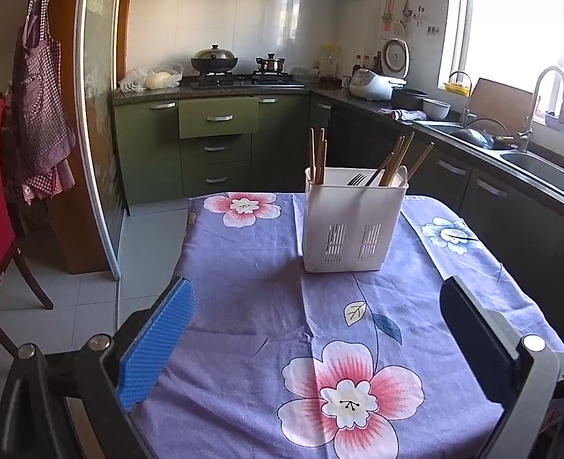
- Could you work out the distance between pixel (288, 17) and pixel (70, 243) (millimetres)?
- The distance separating pixel (288, 17) and pixel (70, 243) is roughly 2195 millimetres.
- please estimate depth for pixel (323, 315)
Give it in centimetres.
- From the lens, pixel (323, 315) is about 40.0 centimetres away.
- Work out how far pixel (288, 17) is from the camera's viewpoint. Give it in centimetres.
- Pixel (288, 17) is at a depth of 196.2 centimetres.
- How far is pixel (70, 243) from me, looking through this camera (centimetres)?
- Along the camera's viewing axis, pixel (70, 243) is 124.4 centimetres out.
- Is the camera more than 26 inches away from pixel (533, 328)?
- No.
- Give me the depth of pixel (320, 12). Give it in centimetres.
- Pixel (320, 12) has a depth from the camera of 200.9 centimetres.
